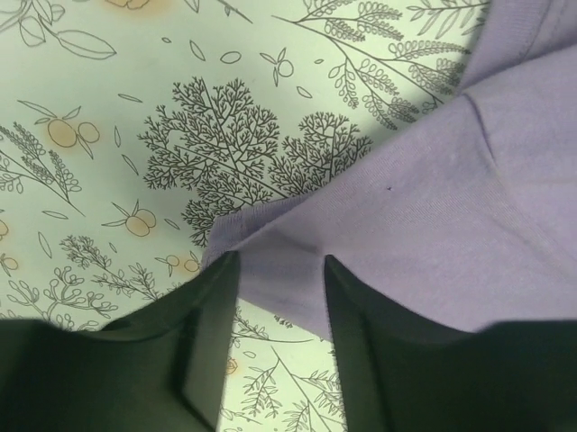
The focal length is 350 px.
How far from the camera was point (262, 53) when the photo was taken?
126 millimetres

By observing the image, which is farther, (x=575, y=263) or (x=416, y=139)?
(x=575, y=263)

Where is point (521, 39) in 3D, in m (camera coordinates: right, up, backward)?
(0.083, 0.063, -0.121)

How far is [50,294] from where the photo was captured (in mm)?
178

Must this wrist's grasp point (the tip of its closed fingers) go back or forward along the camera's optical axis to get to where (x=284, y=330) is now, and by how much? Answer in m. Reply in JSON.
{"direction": "forward", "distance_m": 0.035}

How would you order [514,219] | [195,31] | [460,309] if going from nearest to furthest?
[195,31] < [514,219] < [460,309]

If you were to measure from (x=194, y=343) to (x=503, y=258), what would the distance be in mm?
151

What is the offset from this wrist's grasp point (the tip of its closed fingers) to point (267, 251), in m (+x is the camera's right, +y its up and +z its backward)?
(-0.005, 0.004, -0.009)

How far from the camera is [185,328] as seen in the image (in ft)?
0.239

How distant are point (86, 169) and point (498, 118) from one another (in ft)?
0.540

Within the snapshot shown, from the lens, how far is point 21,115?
0.452ft

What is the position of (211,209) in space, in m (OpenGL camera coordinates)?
(-0.030, 0.004, -0.154)

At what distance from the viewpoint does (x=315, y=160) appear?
5.64 inches

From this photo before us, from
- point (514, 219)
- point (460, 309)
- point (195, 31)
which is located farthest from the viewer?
point (460, 309)

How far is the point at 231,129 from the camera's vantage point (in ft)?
0.454

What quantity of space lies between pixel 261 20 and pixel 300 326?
0.449 ft

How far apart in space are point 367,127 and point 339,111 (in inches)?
0.50

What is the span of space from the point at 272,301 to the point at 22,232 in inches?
4.74

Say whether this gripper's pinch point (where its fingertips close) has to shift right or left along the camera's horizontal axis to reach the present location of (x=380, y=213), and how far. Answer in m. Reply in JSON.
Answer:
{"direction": "right", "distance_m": 0.043}

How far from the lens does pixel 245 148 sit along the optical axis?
14.2cm

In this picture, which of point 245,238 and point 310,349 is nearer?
point 245,238

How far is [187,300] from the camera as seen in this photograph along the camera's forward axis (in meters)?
0.093

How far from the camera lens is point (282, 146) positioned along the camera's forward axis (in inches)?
5.54

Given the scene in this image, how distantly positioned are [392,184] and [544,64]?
0.064 meters

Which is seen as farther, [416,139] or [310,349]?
[310,349]

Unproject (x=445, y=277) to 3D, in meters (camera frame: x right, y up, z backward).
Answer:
(0.078, -0.028, -0.168)

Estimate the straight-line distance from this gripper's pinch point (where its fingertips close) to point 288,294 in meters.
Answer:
0.026
